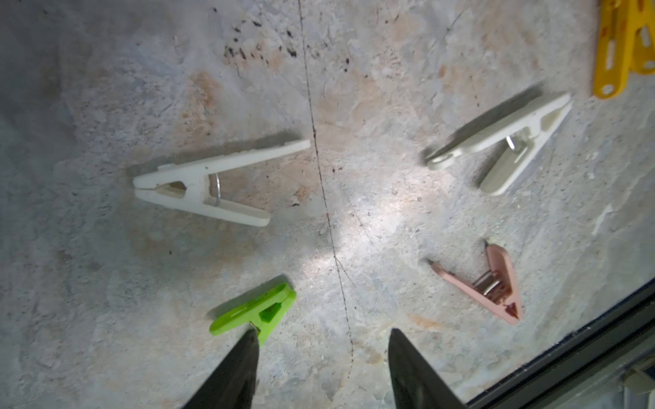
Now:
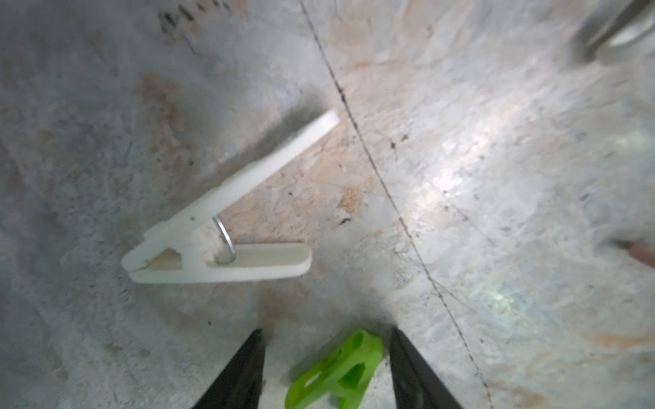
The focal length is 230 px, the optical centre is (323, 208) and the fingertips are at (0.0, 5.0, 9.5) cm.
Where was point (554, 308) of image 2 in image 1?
[396, 293]
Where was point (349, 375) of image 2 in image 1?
[268, 310]
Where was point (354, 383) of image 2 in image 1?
[269, 318]
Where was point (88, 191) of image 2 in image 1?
[117, 122]
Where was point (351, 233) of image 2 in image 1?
[296, 214]
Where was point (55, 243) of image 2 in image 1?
[59, 148]
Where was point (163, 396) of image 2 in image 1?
[92, 313]
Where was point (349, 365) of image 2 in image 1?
[270, 302]
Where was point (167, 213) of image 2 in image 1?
[177, 159]
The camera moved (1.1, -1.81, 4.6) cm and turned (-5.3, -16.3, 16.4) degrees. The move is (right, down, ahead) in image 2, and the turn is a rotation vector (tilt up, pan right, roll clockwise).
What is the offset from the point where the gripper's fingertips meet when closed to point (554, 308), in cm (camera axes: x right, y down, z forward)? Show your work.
Same point in image 1: (396, 293)
Lens distortion: small
Corrected for the turn = (396, 293) rotated by (5.3, 16.3, -16.4) degrees = (496, 244)
Parallax in y = 244 − 308 = -64 px
Pixels from centre = 244 − 208 = 36 px
Depth = (focal length × move down − pixels from centre × move ahead) / parallax = (230 × (-1.81) − 36 × 4.6) / (-64) = (-416.3 − 165.6) / (-64) = -581.9 / (-64) = 9.1 cm
Right of the camera ≈ 9.2 cm
Down from the camera ≈ 3.7 cm
From the fingertips = (right, down, depth) − fingertips = (9.2, 3.7, 9.1) − (0.0, 5.0, 9.5) = (9.2, -1.3, -0.4) cm
Between the fingers? no
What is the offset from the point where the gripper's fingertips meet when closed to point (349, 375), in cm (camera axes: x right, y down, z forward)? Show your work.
Same point in image 1: (268, 310)
Lens distortion: small
Corrected for the turn = (268, 310) rotated by (5.3, 16.3, -16.4) degrees = (361, 286)
Parallax in y = 286 − 375 = -89 px
Pixels from centre = 286 − 208 = 78 px
Depth = (focal length × move down − pixels from centre × move ahead) / parallax = (230 × (-1.81) − 78 × 4.6) / (-89) = (-416.3 − 358.8) / (-89) = -775.1 / (-89) = 8.7 cm
Right of the camera ≈ 1.0 cm
Down from the camera ≈ 5.9 cm
From the fingertips = (right, down, depth) − fingertips = (1.0, 5.9, 8.7) − (0.0, 5.0, 9.5) = (1.0, 0.9, -0.8) cm
Between the fingers? yes
